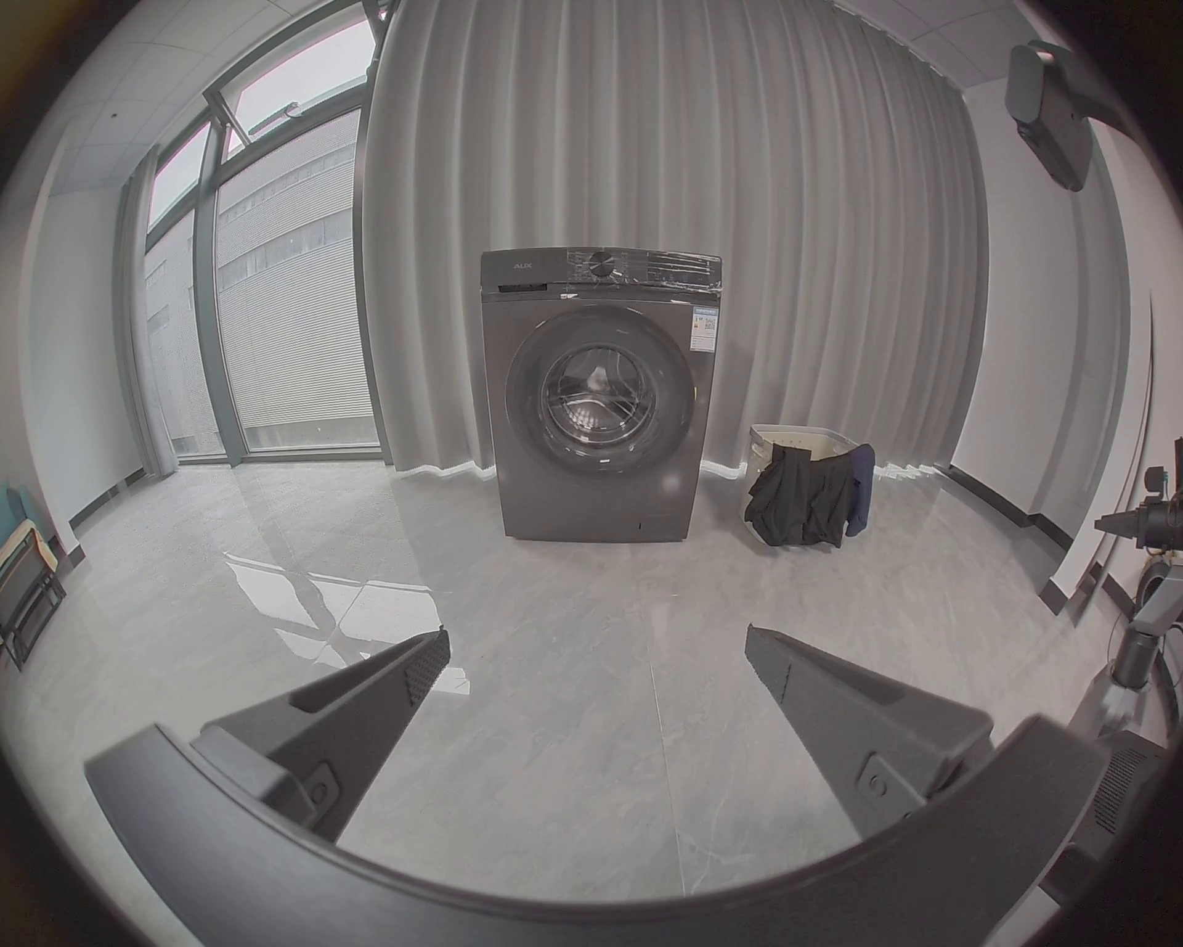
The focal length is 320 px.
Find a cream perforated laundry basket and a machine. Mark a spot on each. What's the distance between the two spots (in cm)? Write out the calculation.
Cream perforated laundry basket: at (823, 442), depth ≈ 105.7 cm
Machine: at (597, 336), depth ≈ 74.2 cm
Gap across the image ≈ 89.5 cm
Depth gap = 105.7 - 74.2 = 31.5 cm
Distance = √(gap across the image² + depth gap²) = √(89.5² + 31.5²) = 94.9 cm
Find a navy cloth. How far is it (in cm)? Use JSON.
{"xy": [864, 455], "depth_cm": 82.2}
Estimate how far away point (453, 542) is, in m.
1.000
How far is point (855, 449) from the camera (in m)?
0.837
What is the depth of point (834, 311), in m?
1.137
